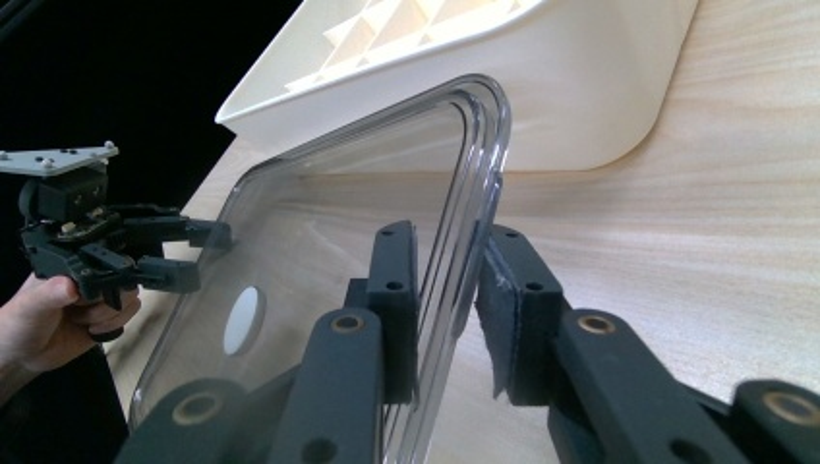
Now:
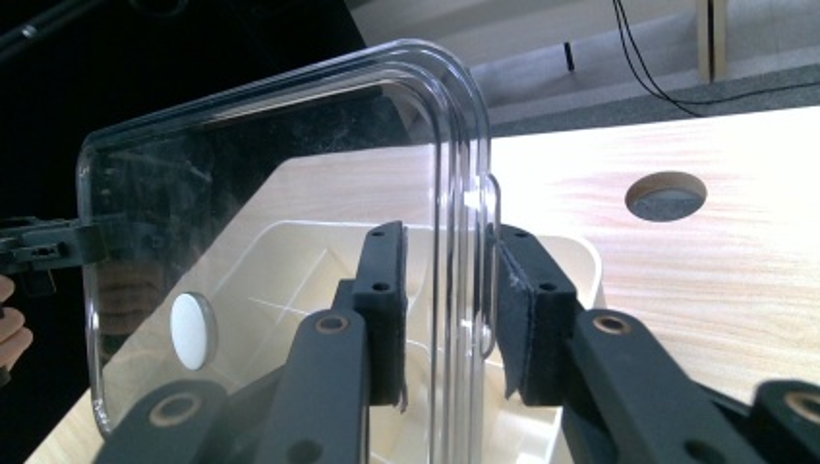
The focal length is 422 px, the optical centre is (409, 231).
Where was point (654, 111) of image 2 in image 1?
out of view
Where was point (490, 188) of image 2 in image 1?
moved
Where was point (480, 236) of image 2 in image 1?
moved
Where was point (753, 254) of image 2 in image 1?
out of view
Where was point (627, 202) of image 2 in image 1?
out of view
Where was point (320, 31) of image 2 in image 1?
out of view
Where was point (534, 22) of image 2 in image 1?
out of view
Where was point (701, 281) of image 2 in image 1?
out of view
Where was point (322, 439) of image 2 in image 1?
on the gripper
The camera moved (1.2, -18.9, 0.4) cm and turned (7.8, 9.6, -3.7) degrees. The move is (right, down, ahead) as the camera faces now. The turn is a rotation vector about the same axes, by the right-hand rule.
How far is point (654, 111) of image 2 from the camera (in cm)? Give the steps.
In image 1: out of view, so can't triangulate
Depth by eye ~ 126.3 cm
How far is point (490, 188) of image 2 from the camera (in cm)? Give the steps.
In image 1: it moved, so can't triangulate
Depth by eye ~ 9.6 cm
